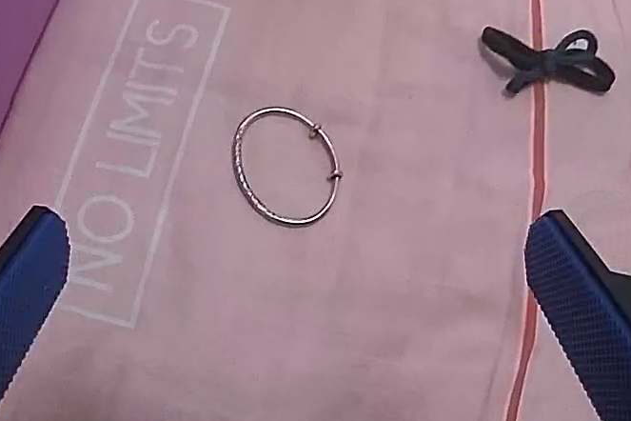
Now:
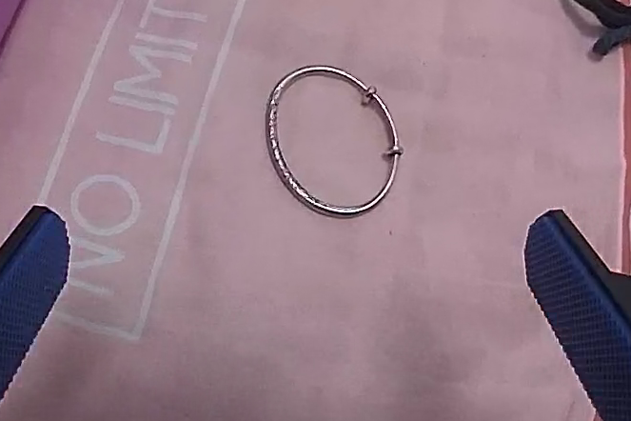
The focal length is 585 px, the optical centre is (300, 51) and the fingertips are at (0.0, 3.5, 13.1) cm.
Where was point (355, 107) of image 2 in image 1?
[304, 141]
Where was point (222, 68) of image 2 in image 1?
[197, 109]
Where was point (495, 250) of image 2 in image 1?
[422, 254]
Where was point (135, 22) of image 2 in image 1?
[126, 73]
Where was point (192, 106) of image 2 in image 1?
[173, 140]
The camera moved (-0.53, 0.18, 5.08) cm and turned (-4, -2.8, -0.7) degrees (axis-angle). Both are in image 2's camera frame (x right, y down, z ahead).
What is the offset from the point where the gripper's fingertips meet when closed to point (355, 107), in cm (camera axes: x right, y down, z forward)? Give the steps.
Match in image 1: (304, 141)
Lens distortion: small
Corrected for the turn = (304, 141) rotated by (4, 2.8, 0.7) degrees = (332, 100)
Shift in x = 332 - 355 = -23 px
Pixels from centre = 332 - 300 = 32 px
Depth = (focal length · move right - pixels from centre · move ahead) / shift = (585 · (-0.53) - 32 · 5.08) / (-23) = (-310.05 - 162.56) / (-23) = -472.61 / (-23) = 20.5 cm
Right of the camera = (x - centre x) · depth / focal length = (355 - 300) · 20.5 / 585 = 1.9 cm
Down from the camera = (y - centre y) · depth / focal length = (107 - 51) · 20.5 / 585 = 2.0 cm
From the fingertips = (right, down, depth) - fingertips = (1.9, 2.0, 20.5) - (0.0, 3.5, 13.1) = (1.9, -1.5, 7.4) cm
Between the fingers? no
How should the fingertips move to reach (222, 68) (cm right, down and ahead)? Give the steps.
Match in image 1: (197, 109)
Lens distortion: small
Corrected for the turn = (197, 109) rotated by (4, 2.8, 0.7) degrees = (226, 67)
Shift in x = 226 - 222 = 4 px, too small to triangulate
Depth by eye ≈ 20.4 cm
Right of the camera = (x - centre x) · depth / focal length = (222 - 300) · 20.4 / 585 = -2.7 cm
Down from the camera = (y - centre y) · depth / focal length = (68 - 51) · 20.4 / 585 = 0.6 cm
From the fingertips = (right, down, depth) - fingertips = (-2.7, 0.6, 20.4) - (0.0, 3.5, 13.1) = (-2.7, -2.9, 7.3) cm
Between the fingers? no
